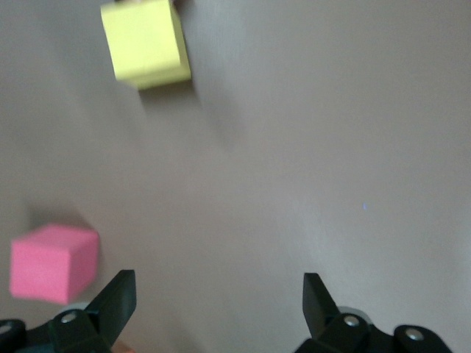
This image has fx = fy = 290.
(1) Hey, the gripper's getting a bit close to the yellow block at pixel (144, 33) — which way should it scoot sideways to back off?
Solution: Right
(2) Considering only straight-line distance, is the pink block at pixel (54, 259) within 110 mm of the gripper's fingertips?
Solution: No
